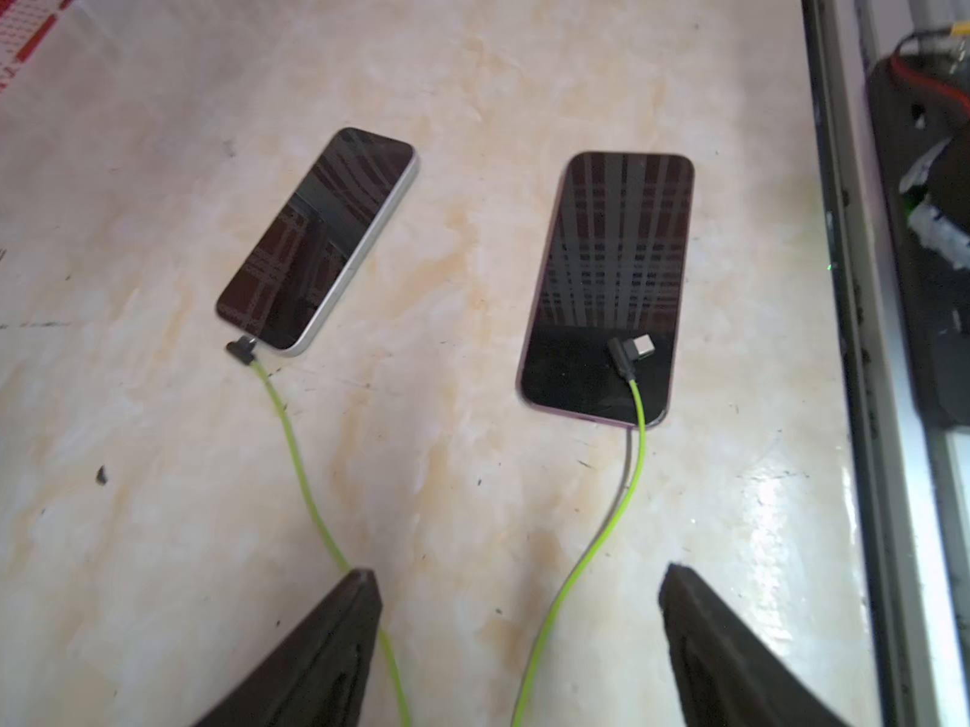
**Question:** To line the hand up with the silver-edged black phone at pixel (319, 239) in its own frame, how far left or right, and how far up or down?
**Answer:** It's 0.123 metres to the left and 0.036 metres up.

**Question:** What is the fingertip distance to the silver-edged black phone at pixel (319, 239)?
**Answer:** Something like 0.233 metres.

